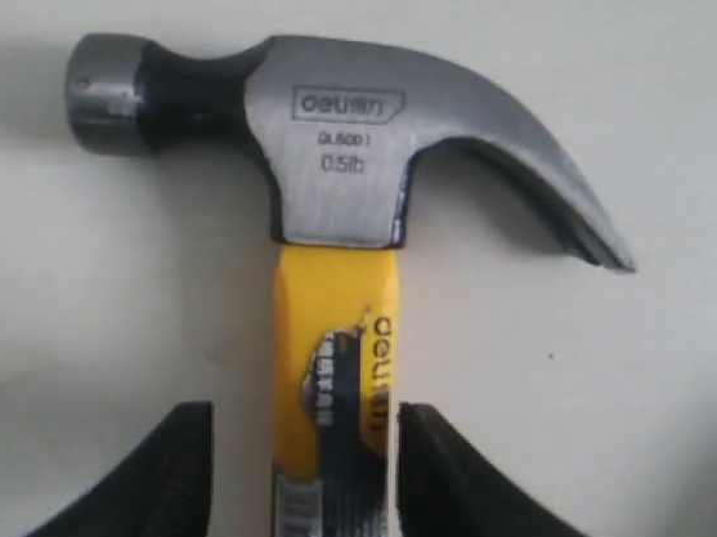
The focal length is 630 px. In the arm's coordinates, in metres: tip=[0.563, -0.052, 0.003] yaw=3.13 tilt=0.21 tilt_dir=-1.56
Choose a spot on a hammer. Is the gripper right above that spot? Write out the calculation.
Hammer: at (335, 116)
Going straight down, the gripper lands at: (311, 442)
Gap right in the picture ≈ 0.004 m
Gap up in the picture ≈ 0.061 m
Picture right, in the arm's axes = (cos(yaw), sin(yaw)) = (cos(3.13), sin(3.13)) = (-1.000, 0.012)
Picture up, in the arm's axes = (-sin(yaw), cos(yaw)) = (-0.012, -1.000)
Move = gap right × picture right + gap up × picture up = 0.004 × (-1.000, 0.012) + 0.061 × (-0.012, -1.000) = (-0.005, -0.061) m
New position = tip + move = (0.563, -0.052) + (-0.005, -0.061) = (0.558, -0.113) m
Distance to move = √((-0.005)² + (-0.061)²) = 0.061 m
Lined up (within 0.02 m)? 0.061 ≥ 0.02, so no
